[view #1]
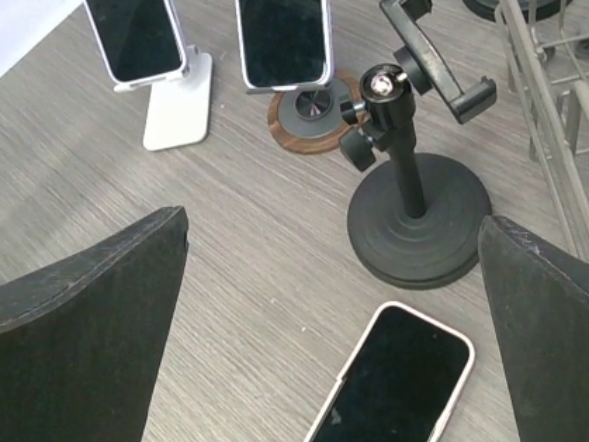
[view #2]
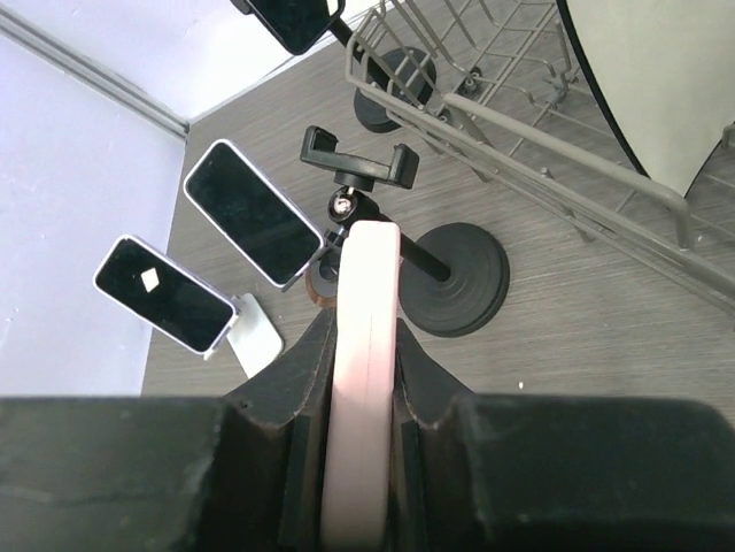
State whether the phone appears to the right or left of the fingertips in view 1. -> right
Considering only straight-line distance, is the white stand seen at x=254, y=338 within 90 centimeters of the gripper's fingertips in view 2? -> Yes.
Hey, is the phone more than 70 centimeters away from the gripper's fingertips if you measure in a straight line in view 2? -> No.
